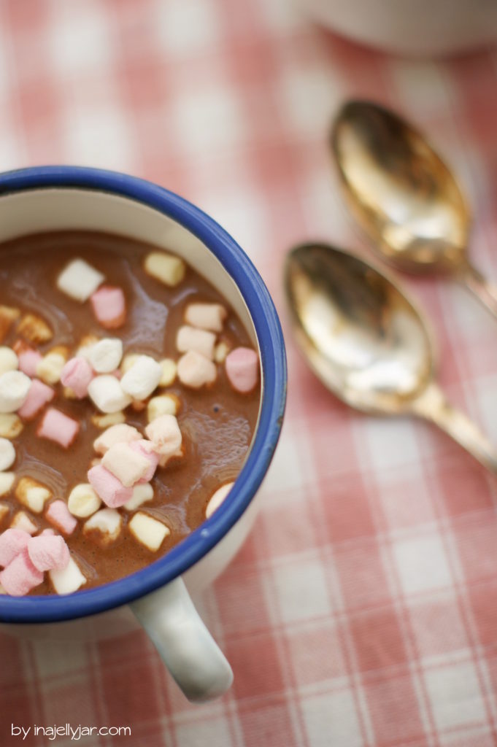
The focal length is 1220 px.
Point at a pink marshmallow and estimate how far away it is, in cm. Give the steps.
Pixel: (109, 487)
Edges: (90, 469), (125, 502)
Size in the image = √((125 - 90)² + (502 - 469)²) = 48 px
Real size ≈ 1.2 cm
Distance = focal length × real size / size in the image = 1220 × 1.2 / 48 = 30.5 cm
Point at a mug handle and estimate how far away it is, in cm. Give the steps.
Pixel: (185, 643)
Edges: (153, 591), (217, 696)
Size in the image = √((217 - 153)² + (696 - 591)²) = 123 px
Real size ≈ 2.6 cm
Distance = focal length × real size / size in the image = 1220 × 2.6 / 123 = 25.8 cm
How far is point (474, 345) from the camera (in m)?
0.358
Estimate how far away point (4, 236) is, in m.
0.312
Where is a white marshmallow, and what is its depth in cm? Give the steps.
Pixel: (79, 280)
Edges: (57, 284), (104, 276)
Size in the image = √((104 - 57)² + (284 - 276)²) = 48 px
Real size ≈ 1.2 cm
Distance = focal length × real size / size in the image = 1220 × 1.2 / 48 = 30.5 cm
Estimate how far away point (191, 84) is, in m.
0.380
